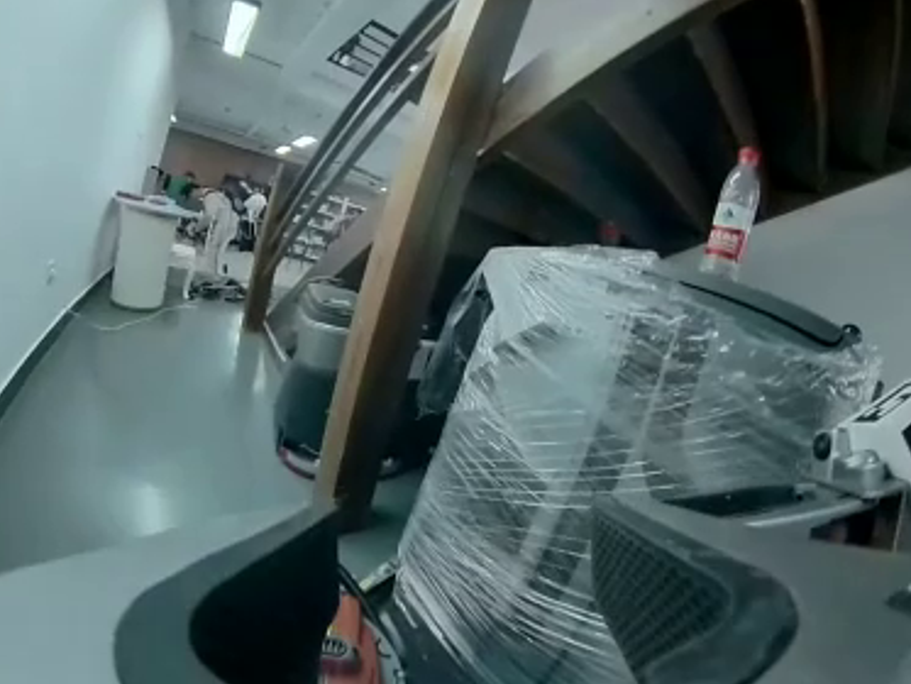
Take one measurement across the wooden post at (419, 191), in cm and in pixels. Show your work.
True size ≈ 18.7 cm
Opposite edges: (393, 183), (460, 204)
Apparent size = √((460 - 393)² + (204 - 183)²) = 70 px
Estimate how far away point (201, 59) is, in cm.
281.5
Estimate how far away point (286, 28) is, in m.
2.40
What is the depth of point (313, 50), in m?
2.70
